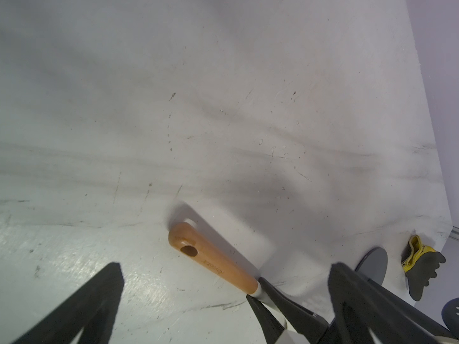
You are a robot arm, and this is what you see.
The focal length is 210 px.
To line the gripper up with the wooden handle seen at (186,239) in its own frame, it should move 36 millimetres left and 55 millimetres down.
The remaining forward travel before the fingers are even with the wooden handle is 69 millimetres.
